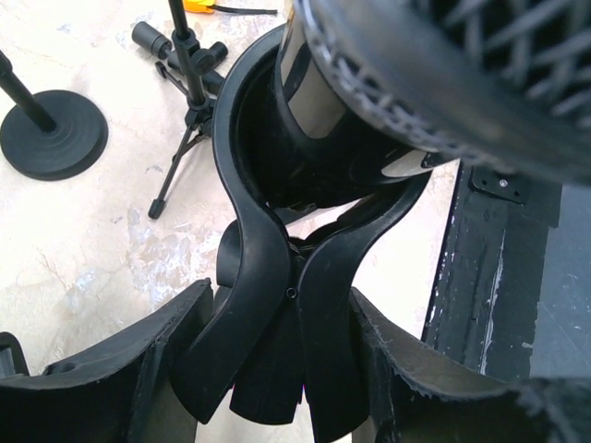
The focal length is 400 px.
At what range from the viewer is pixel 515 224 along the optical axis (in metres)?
0.45

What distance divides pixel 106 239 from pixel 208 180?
12.3 centimetres

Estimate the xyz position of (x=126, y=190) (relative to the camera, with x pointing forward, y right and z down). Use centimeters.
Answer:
(43.7, -18.6, -3.4)

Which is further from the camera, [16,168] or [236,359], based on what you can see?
[16,168]

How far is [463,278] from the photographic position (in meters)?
0.43

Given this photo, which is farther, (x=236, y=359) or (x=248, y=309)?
(x=248, y=309)

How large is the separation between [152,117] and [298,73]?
43.0cm

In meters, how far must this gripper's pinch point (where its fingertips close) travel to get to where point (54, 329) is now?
0.34

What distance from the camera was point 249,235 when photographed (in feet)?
0.35

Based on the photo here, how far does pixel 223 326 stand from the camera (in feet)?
0.33

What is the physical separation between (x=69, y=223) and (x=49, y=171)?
6.1 cm

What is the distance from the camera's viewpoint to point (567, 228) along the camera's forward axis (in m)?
0.46

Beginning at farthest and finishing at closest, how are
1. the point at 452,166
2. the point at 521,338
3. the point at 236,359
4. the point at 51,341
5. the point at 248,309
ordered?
1. the point at 452,166
2. the point at 521,338
3. the point at 51,341
4. the point at 248,309
5. the point at 236,359

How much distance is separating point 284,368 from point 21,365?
26.1 centimetres

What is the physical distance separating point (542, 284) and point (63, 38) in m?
0.64

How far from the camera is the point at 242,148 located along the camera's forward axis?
112 millimetres

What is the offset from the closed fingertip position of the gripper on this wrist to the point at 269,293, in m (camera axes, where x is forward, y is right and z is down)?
(-0.041, -0.001, -0.006)

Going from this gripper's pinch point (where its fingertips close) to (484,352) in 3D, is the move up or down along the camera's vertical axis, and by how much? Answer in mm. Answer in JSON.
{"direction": "down", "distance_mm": 109}

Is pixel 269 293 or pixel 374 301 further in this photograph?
pixel 374 301

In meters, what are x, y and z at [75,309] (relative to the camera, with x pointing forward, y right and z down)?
(0.391, -0.217, 0.087)

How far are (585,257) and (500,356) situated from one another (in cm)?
16.3

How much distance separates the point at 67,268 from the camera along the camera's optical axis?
40.4cm

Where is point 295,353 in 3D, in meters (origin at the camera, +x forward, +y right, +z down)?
(0.082, 0.000, 0.027)

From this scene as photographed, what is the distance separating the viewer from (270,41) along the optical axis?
10.6 centimetres

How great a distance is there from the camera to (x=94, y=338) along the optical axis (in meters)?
0.38

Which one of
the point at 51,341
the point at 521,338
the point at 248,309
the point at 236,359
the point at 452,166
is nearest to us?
the point at 236,359

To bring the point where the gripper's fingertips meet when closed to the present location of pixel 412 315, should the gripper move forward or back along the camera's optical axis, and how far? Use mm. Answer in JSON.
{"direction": "forward", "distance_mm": 269}
